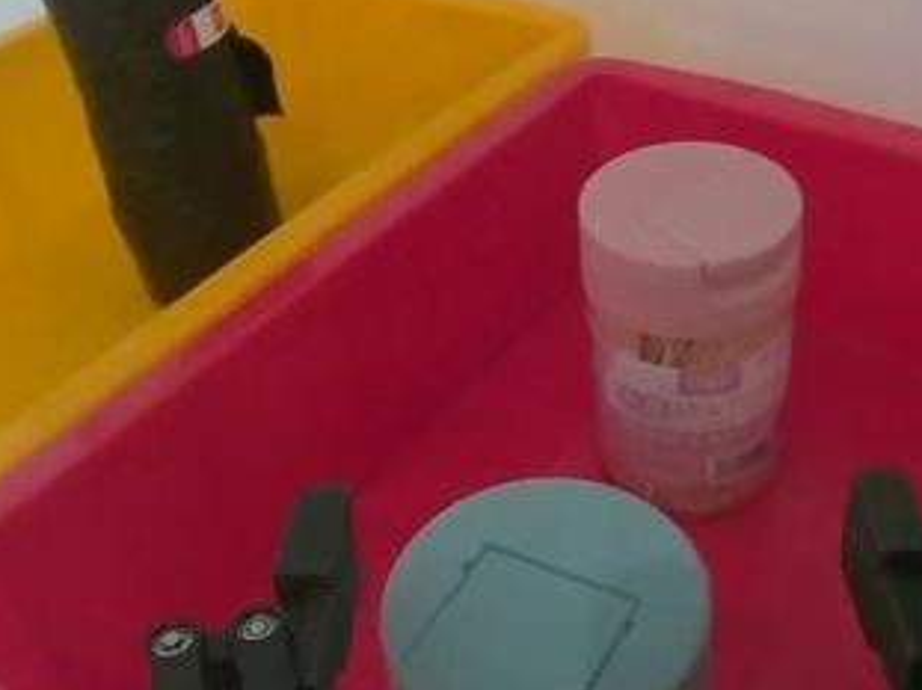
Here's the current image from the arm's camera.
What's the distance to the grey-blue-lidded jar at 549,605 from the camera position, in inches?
The distance from the camera to the grey-blue-lidded jar at 549,605 is 6.7in.

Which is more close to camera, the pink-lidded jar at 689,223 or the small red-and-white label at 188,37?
Comparing the pink-lidded jar at 689,223 with the small red-and-white label at 188,37, the nearer to the camera is the pink-lidded jar.

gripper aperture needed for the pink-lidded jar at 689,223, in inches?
Width-wise, the pink-lidded jar at 689,223 comes in at 1.8in.

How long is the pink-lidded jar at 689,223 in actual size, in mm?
The estimated length of the pink-lidded jar at 689,223 is 87mm.

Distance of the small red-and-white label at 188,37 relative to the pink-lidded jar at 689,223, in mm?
Going straight from the pink-lidded jar at 689,223 to the small red-and-white label at 188,37 covers 151mm.

